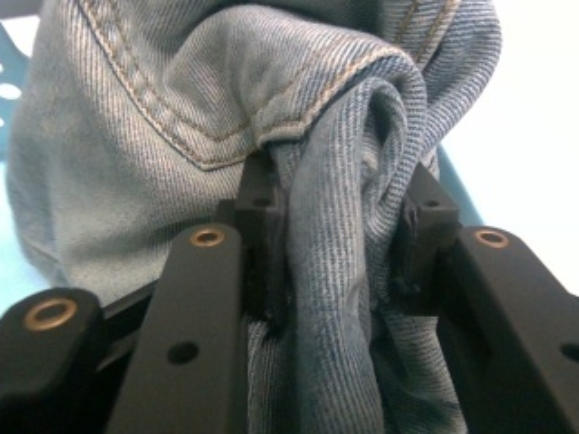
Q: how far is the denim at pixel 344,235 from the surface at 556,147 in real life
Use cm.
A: approximately 24.4 centimetres
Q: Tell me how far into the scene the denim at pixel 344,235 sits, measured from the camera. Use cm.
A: approximately 7.8 centimetres
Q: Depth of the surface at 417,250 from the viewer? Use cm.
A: approximately 8.3 centimetres
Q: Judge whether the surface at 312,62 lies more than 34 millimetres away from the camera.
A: yes
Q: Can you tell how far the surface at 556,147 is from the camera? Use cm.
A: approximately 25.1 centimetres
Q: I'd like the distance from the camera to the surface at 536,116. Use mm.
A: approximately 258 millimetres
